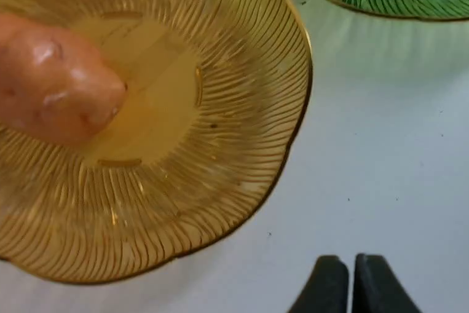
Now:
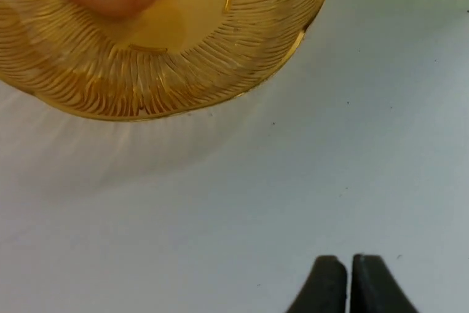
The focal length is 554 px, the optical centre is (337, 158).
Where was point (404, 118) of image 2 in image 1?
[410, 211]
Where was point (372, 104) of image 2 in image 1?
[374, 198]
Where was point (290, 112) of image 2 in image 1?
[285, 218]
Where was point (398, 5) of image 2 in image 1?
[394, 67]
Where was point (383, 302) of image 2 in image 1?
on the gripper
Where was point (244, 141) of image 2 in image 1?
[240, 258]
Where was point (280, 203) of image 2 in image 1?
out of view
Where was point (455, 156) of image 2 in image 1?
[468, 250]
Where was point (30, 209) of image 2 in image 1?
out of view
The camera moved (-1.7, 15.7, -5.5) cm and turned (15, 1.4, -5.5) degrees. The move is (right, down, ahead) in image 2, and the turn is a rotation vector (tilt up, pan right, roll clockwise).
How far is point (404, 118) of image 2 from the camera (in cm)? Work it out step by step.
In image 1: (410, 211)
Lens distortion: small
Without the rotation = (410, 211) rotated by (-15, -1.4, 5.5) degrees = (387, 371)
Disparity in y = 371 - 118 = 253 px
Pixels from centre = 371 - 158 = 213 px
Depth = (focal length · move down - pixels from centre · move ahead) / disparity = (554 · 15.7 - 213 · (-5.5)) / 253 = (8697.8 - (-1171.5)) / 253 = 9869.3 / 253 = 39.0 cm
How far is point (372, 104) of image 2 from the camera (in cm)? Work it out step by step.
In image 1: (374, 198)
Lens distortion: small
Without the rotation = (374, 198) rotated by (-15, -1.4, 5.5) degrees = (351, 353)
Disparity in y = 353 - 104 = 249 px
Pixels from centre = 353 - 158 = 195 px
Depth = (focal length · move down - pixels from centre · move ahead) / disparity = (554 · 15.7 - 195 · (-5.5)) / 249 = (8697.8 - (-1072.5)) / 249 = 9770.3 / 249 = 39.2 cm
